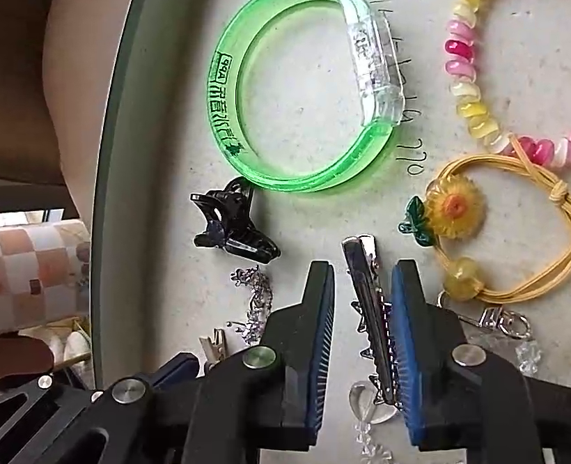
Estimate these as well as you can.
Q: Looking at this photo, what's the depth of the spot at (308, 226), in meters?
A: 0.158 meters.
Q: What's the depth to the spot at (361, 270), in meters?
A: 0.138 meters.
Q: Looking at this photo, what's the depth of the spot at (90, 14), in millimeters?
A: 440 millimeters.
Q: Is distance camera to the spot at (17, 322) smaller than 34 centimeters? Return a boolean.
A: False
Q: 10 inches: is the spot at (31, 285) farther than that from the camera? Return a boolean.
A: True
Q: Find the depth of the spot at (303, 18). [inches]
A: 5.8 inches.
